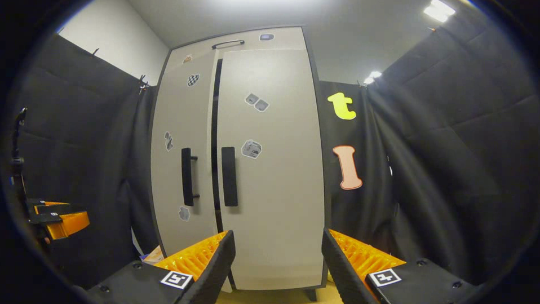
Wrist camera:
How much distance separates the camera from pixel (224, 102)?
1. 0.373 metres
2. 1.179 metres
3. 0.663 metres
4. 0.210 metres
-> 1.
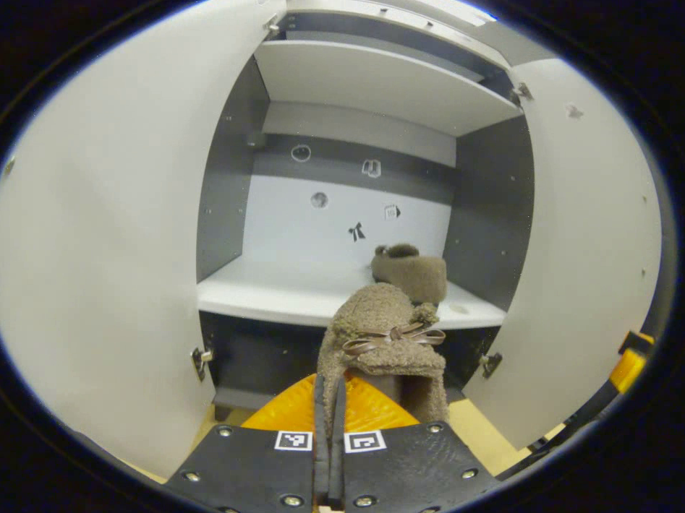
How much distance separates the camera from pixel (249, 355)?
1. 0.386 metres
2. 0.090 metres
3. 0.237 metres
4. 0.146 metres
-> 1.
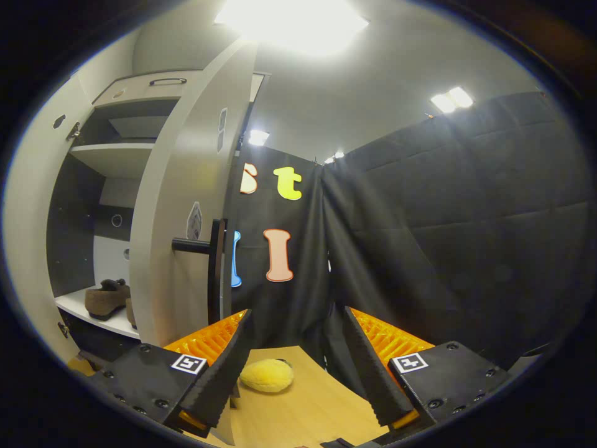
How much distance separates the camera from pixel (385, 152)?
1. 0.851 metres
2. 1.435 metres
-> 1.
